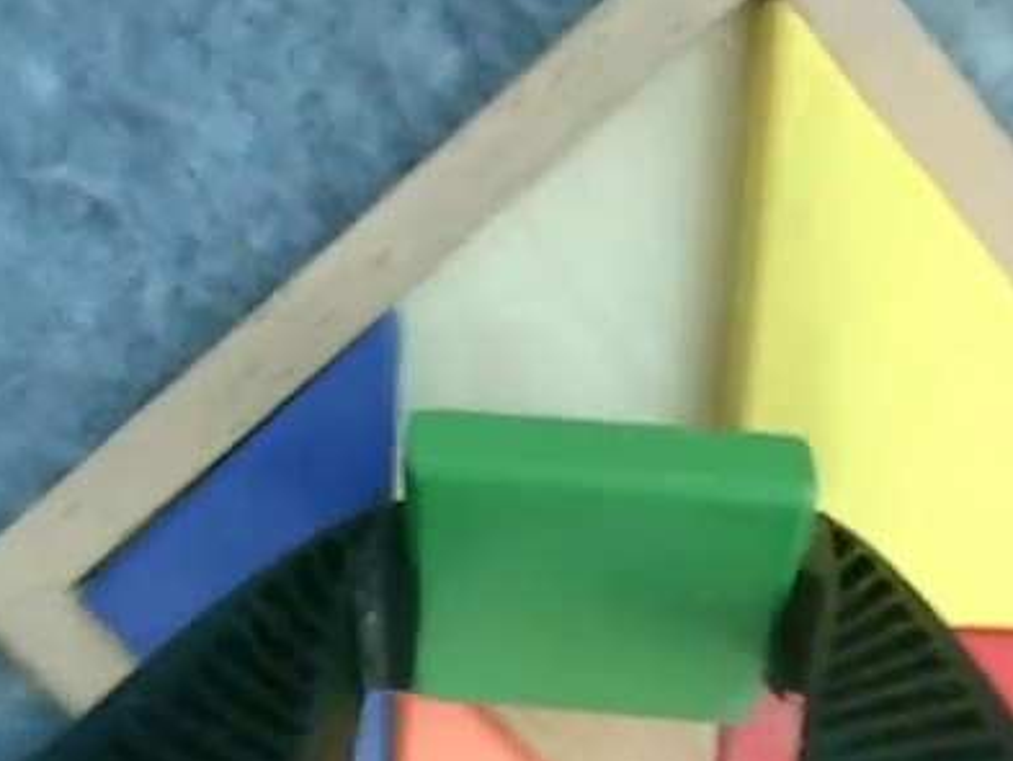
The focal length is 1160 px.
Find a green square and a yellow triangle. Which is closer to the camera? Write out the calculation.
Green square: pixel (609, 566), depth ≈ 10.8 cm
Yellow triangle: pixel (962, 437), depth ≈ 13.2 cm
Comparison: 10.8 < 13.2
Closer: green square
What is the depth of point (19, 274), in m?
0.130
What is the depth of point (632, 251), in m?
0.133
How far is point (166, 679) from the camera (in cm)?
9.5
